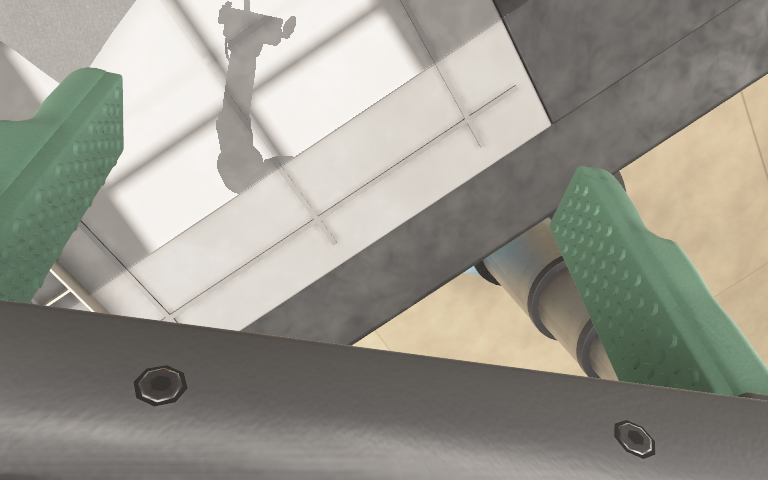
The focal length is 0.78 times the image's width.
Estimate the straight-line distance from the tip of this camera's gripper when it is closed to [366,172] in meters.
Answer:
0.586

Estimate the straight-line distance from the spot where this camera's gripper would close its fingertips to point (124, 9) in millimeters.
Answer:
562

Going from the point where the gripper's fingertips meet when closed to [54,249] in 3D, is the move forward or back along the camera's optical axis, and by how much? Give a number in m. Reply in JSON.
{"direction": "back", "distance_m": 0.041}

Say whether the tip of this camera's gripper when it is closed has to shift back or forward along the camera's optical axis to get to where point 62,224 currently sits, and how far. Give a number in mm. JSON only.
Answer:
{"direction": "back", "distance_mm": 39}

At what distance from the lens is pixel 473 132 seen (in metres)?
0.740

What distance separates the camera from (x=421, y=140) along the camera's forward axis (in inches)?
28.86

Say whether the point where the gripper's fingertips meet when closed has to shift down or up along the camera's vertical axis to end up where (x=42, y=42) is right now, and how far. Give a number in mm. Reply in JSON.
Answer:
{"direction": "up", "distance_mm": 176}

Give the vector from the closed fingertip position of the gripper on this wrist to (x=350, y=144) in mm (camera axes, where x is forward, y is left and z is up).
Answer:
(566, 33, 92)

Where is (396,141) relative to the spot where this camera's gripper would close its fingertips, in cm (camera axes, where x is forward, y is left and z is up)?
(57.6, -2.2, 9.8)

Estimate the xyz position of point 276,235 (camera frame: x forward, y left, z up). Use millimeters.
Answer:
(740, 131, 5)

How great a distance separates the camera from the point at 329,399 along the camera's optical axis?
61mm

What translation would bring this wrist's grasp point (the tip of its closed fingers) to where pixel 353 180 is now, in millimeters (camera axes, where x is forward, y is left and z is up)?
(583, 30, 51)

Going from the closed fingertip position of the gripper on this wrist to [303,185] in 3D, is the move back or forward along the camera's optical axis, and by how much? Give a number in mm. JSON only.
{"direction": "forward", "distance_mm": 572}

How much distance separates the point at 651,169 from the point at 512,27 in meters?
1.151

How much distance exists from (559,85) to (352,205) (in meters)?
0.293

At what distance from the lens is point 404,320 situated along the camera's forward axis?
1705 millimetres

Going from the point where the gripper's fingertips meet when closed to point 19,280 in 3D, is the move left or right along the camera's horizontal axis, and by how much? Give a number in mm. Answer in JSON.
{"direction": "left", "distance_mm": 52}

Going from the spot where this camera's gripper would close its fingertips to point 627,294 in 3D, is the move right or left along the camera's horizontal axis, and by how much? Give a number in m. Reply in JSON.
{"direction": "right", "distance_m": 0.056}

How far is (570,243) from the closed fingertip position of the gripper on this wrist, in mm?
58
